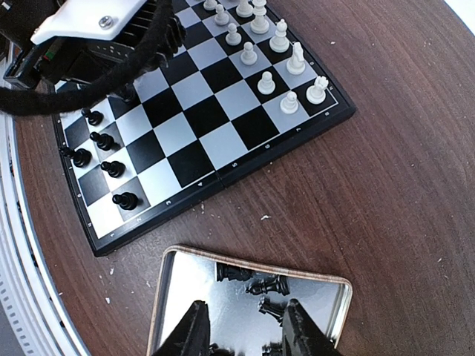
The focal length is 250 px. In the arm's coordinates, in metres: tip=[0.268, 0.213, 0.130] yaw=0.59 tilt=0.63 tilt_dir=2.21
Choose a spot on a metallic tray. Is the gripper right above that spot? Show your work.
Metallic tray: pixel (241, 329)
Spot straight below the gripper: (249, 271)
Gap right in the image ≈ -0.008 m
Gap up in the image ≈ -0.060 m
Image right, in the arm's axes = (cos(yaw), sin(yaw)) = (cos(0.59), sin(0.59)) = (0.831, 0.556)
Image up, in the arm's axes = (-sin(yaw), cos(yaw)) = (-0.556, 0.831)
Move = gap right × image right + gap up × image up = -0.008 × (0.831, 0.556) + (-0.060) × (-0.556, 0.831) = (0.027, -0.054) m
New position = tip + move = (0.268, 0.213) + (0.027, -0.054) = (0.295, 0.159) m
Length of the move = √(0.027² + (-0.054)²) = 0.060 m
Lined up (within 0.02 m)? 0.060 ≥ 0.02, so no
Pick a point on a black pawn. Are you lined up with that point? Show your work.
Black pawn: pixel (116, 168)
Spot straight below the gripper: (249, 271)
Gap right in the image ≈ -0.117 m
Gap up in the image ≈ 0.086 m
Image right, in the arm's axes = (cos(yaw), sin(yaw)) = (cos(0.59), sin(0.59)) = (0.831, 0.556)
Image up, in the arm's axes = (-sin(yaw), cos(yaw)) = (-0.556, 0.831)
Move = gap right × image right + gap up × image up = -0.117 × (0.831, 0.556) + 0.086 × (-0.556, 0.831) = (-0.145, 0.006) m
New position = tip + move = (0.268, 0.213) + (-0.145, 0.006) = (0.123, 0.219) m
Length of the move = √((-0.145)² + 0.006²) = 0.145 m
Lined up (within 0.02 m)? 0.145 ≥ 0.02, so no
